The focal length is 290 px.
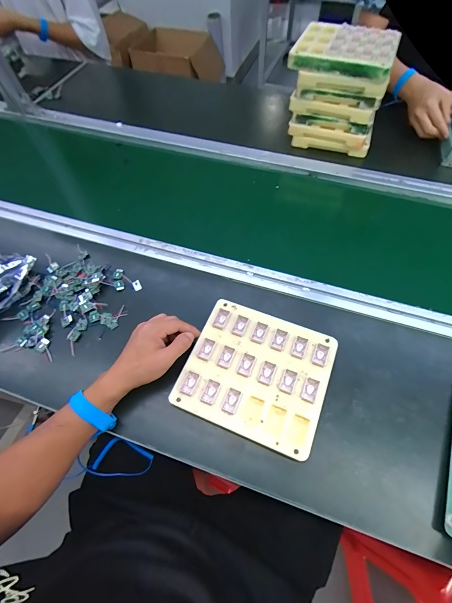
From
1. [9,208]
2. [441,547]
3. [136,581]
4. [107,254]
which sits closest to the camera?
[136,581]

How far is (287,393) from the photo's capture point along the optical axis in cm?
39.0

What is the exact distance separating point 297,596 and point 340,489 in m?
0.199

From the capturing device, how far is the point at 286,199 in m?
0.812

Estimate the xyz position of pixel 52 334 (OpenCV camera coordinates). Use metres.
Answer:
(-0.289, 0.057, 0.486)

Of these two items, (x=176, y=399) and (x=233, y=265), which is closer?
(x=176, y=399)

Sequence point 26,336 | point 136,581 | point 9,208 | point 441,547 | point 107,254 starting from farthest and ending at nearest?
point 9,208
point 107,254
point 26,336
point 441,547
point 136,581

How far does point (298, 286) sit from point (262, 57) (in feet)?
7.897

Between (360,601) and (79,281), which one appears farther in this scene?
(360,601)

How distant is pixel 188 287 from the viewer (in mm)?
517

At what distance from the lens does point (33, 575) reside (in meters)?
0.237

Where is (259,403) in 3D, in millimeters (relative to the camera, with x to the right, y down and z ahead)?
(47, 141, 388)

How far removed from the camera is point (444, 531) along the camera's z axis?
31.4 cm

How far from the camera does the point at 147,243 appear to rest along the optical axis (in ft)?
1.874

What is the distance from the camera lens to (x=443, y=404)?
1.282 ft

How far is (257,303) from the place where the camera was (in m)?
0.508

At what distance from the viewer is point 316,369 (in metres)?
0.404

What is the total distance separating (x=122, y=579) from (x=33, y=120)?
42.03 inches

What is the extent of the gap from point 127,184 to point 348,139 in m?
0.700

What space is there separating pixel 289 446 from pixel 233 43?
2613 mm

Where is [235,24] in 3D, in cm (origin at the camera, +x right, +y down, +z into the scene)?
(7.1, -187.9, 200.6)

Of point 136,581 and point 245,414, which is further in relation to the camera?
point 245,414

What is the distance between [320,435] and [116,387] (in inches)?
11.21
